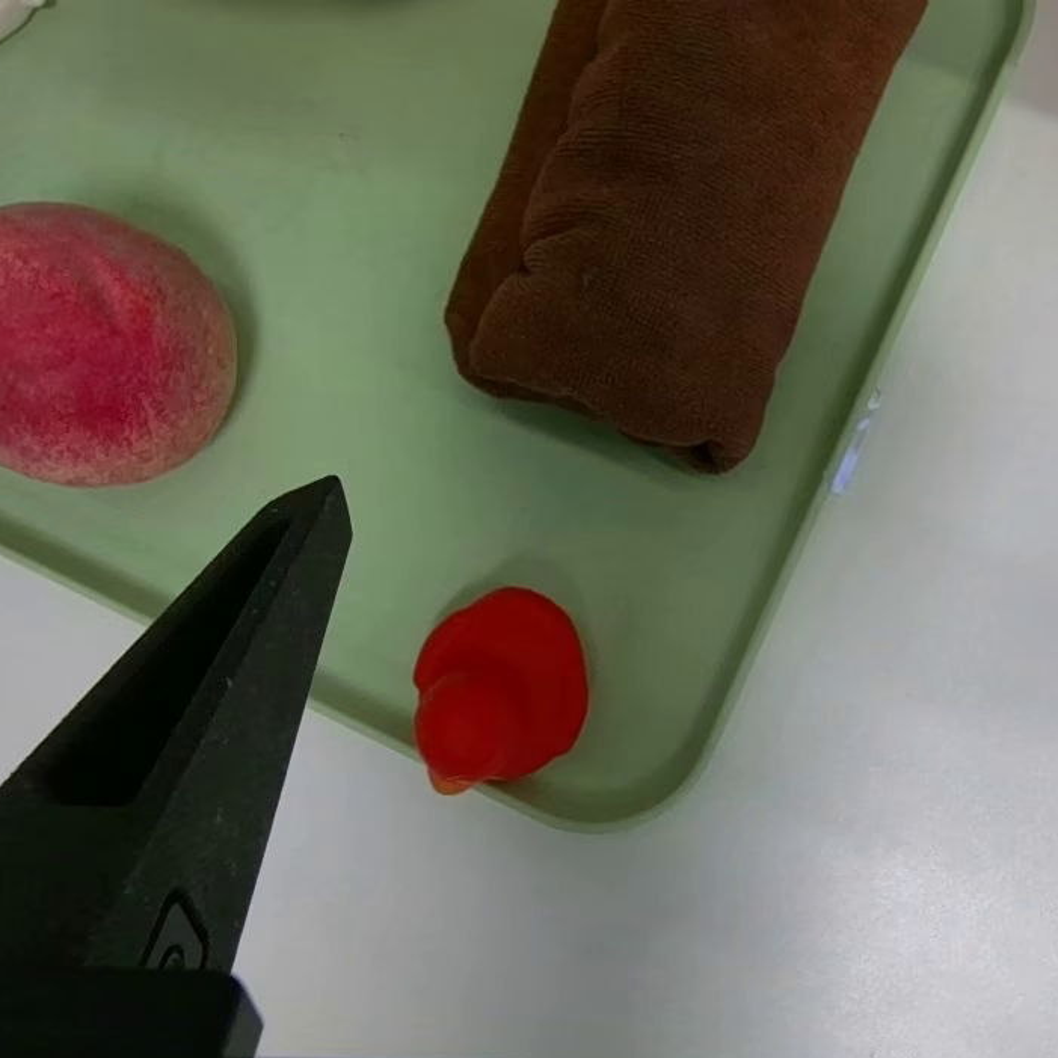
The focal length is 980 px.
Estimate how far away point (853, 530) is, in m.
0.264
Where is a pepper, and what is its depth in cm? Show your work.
Position in the image: (501, 687)
Edges: (481, 597), (515, 780)
Size in the image = √((515 - 481)² + (780 - 597)²) = 186 px
Actual size ≈ 4.7 cm
Depth = focal length · actual size / size in the image = 980 · 4.7 / 186 = 24.8 cm
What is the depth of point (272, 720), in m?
0.095
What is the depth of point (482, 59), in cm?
28.1
